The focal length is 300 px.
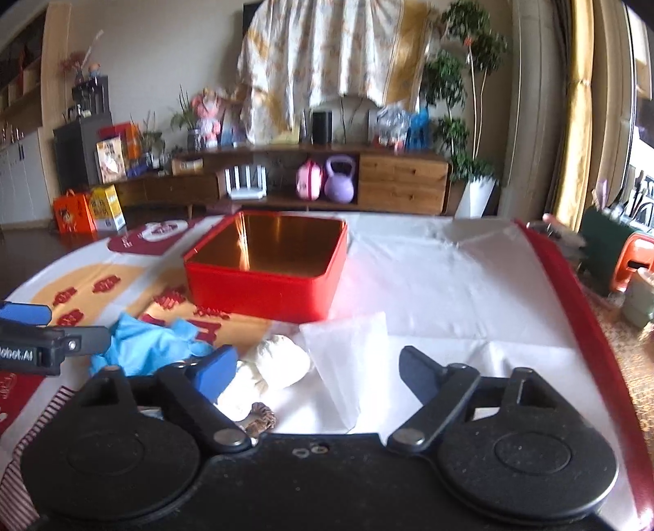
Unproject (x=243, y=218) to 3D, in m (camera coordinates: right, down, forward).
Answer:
(-0.131, -0.100, 0.494)

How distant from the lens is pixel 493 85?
1.312 meters

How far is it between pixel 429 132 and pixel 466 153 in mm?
281

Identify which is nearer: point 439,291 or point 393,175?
point 439,291

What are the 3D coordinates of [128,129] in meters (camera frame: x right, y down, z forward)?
(-1.486, -1.156, 1.805)

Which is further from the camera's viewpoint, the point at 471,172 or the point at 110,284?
the point at 471,172

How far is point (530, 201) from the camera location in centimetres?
140.7

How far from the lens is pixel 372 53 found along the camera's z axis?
138.7 centimetres

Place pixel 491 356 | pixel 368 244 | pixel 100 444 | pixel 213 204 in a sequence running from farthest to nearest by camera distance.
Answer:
pixel 213 204 > pixel 368 244 > pixel 491 356 > pixel 100 444

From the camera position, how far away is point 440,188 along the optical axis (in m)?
1.559

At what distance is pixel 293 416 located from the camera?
0.238 m

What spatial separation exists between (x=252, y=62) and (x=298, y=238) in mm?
1580

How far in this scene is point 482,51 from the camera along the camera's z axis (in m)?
1.158

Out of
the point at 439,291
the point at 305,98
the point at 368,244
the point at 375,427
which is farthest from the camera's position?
the point at 305,98

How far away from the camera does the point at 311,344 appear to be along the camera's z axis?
29.0 centimetres

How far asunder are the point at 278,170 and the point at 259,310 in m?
1.795

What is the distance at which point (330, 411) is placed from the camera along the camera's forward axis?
0.244m

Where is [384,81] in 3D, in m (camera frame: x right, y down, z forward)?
(0.373, -1.160, 1.491)

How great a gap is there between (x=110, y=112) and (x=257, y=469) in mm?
2824

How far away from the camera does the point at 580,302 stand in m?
0.317

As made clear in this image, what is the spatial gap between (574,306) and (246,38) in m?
1.979

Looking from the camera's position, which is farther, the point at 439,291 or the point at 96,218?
the point at 96,218

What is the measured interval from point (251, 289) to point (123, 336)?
15.1 centimetres
